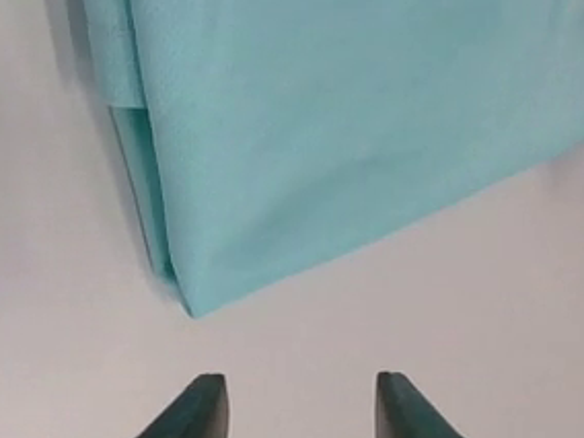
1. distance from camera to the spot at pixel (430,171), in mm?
about 250 millimeters
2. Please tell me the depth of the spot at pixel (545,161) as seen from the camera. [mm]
about 290 millimeters
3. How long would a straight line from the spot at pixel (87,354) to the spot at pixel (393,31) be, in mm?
about 123 millimeters
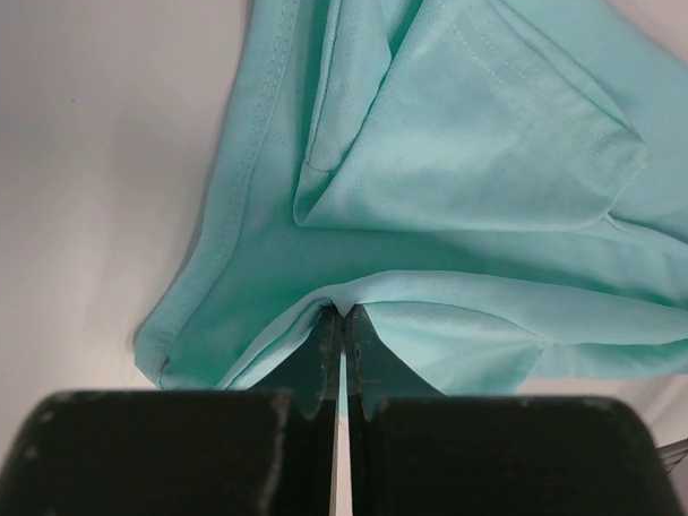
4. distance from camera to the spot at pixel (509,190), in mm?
about 219 millimeters
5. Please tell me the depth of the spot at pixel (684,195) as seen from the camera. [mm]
about 290 millimeters
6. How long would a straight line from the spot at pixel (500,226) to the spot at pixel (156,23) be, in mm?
about 174 millimeters
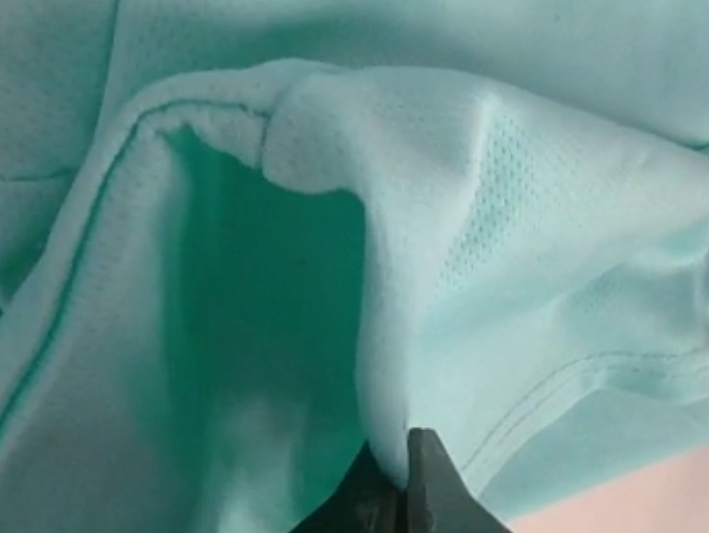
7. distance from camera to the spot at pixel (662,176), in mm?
about 167 millimeters
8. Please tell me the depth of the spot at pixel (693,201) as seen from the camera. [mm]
about 180 millimeters
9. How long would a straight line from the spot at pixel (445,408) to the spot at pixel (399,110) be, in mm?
about 82 millimeters
